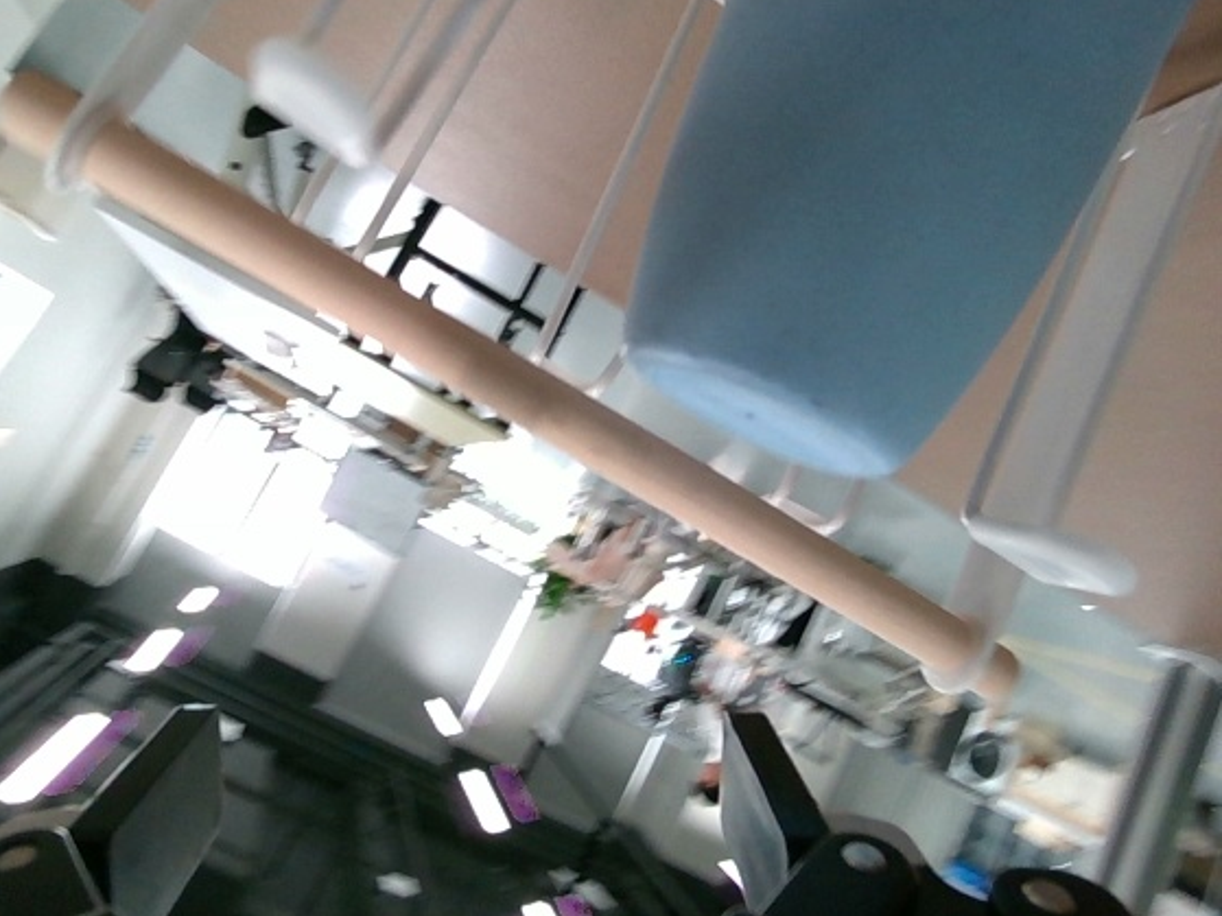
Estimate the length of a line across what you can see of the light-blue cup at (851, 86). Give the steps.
Physical span ≈ 6.8 cm
Edges: (721, 18), (1081, 207)
Apparent span = √((1081 - 721)² + (207 - 18)²) = 407 px
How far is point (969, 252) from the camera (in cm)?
12.8
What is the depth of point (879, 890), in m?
0.097
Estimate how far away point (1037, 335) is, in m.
0.205
